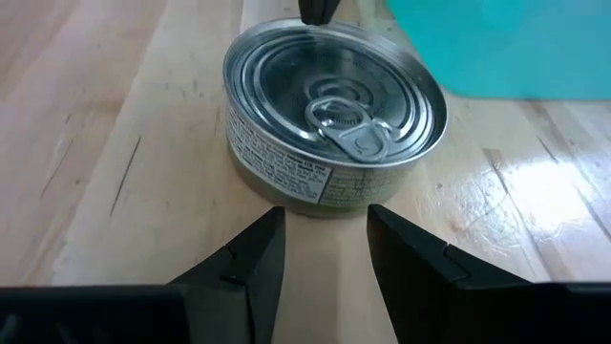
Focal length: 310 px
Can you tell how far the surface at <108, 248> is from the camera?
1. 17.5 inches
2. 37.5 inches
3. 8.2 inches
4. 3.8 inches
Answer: 4. 3.8 inches
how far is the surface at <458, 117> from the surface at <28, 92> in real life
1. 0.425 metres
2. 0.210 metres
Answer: 2. 0.210 metres
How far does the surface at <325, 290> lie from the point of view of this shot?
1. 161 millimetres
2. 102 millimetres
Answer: 2. 102 millimetres
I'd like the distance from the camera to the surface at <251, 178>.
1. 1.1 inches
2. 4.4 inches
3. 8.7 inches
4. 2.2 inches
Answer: 2. 4.4 inches
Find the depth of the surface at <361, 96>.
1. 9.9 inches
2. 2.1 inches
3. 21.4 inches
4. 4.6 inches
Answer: 4. 4.6 inches
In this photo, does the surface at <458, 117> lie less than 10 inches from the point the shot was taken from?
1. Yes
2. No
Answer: 1. Yes
